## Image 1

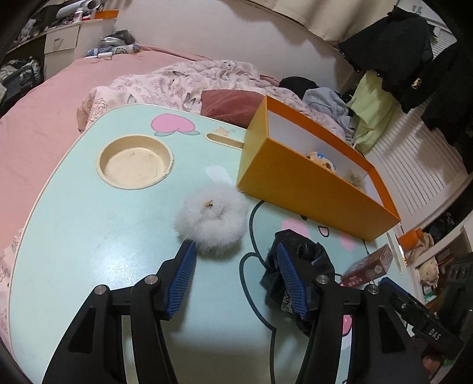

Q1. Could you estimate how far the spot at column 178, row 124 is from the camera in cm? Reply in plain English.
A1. Estimated at 21.6 cm.

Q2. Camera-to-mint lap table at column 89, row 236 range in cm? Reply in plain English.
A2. 9.8 cm or so.

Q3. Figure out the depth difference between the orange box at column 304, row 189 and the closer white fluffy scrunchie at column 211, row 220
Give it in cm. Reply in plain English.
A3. The gap is 4.6 cm.

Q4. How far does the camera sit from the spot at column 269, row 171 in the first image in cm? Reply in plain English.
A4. 15.8 cm.

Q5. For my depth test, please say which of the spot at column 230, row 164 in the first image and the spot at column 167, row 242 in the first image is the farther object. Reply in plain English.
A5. The spot at column 230, row 164 in the first image is the more distant one.

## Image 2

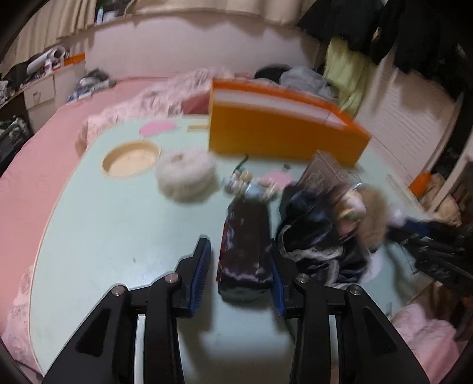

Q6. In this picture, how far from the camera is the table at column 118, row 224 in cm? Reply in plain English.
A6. Depth: 12.8 cm.

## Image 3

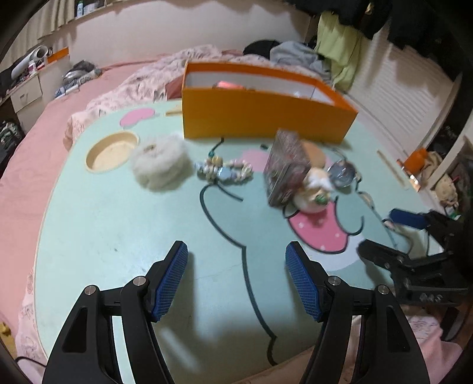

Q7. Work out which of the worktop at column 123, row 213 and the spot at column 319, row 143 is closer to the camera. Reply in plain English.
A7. The worktop at column 123, row 213, it seems.

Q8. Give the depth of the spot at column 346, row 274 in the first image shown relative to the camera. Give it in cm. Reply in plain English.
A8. Roughly 15.9 cm from the viewpoint.

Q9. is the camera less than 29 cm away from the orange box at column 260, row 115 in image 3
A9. Yep

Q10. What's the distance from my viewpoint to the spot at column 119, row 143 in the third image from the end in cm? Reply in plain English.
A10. 16.4 cm or so.

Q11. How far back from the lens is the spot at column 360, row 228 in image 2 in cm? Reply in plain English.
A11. About 13.7 cm from the camera.

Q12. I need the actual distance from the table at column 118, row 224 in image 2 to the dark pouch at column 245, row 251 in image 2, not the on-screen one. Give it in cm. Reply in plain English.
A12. 10.8 cm or so.

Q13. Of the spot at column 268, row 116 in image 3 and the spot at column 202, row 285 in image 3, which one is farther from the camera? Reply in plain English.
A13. My answer is the spot at column 268, row 116 in image 3.

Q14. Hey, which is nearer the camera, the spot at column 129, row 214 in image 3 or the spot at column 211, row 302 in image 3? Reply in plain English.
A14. The spot at column 211, row 302 in image 3 is the nearer one.

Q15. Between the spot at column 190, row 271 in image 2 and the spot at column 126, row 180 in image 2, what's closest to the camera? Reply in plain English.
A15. The spot at column 190, row 271 in image 2 is nearer the lens.

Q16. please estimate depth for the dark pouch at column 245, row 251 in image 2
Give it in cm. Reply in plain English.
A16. Depth: 9.6 cm.

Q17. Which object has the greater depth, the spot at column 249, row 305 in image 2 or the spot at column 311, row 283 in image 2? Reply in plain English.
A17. the spot at column 249, row 305 in image 2

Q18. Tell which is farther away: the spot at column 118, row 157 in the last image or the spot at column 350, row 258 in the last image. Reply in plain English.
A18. The spot at column 118, row 157 in the last image.

